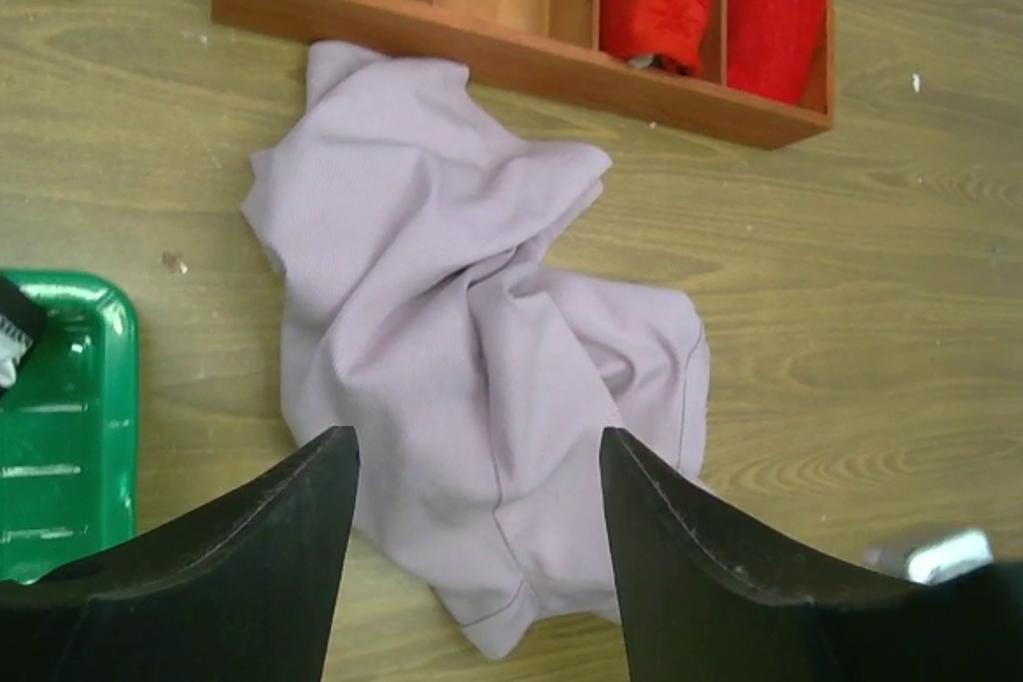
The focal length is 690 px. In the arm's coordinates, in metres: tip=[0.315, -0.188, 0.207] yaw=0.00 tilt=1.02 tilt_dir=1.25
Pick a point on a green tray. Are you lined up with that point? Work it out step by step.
Green tray: at (41, 488)
Where the gripper would land if lowered straight down: (306, 420)
Gap right in the image ≈ -0.104 m
Gap up in the image ≈ -0.026 m
Image right, in the arm's axes = (cos(yaw), sin(yaw)) = (cos(0.00), sin(0.00)) = (1.000, 0.000)
Image up, in the arm's axes = (-sin(yaw), cos(yaw)) = (0.000, 1.000)
Move = gap right × image right + gap up × image up = -0.104 × (1.000, 0.000) + (-0.026) × (0.000, 1.000) = (-0.104, -0.026) m
Target = tip + move = (0.315, -0.188) + (-0.104, -0.026) = (0.211, -0.214) m
Length of the move = √((-0.104)² + (-0.026)²) = 0.107 m
Lined up (within 0.02 m)? 0.107 ≥ 0.02, so no
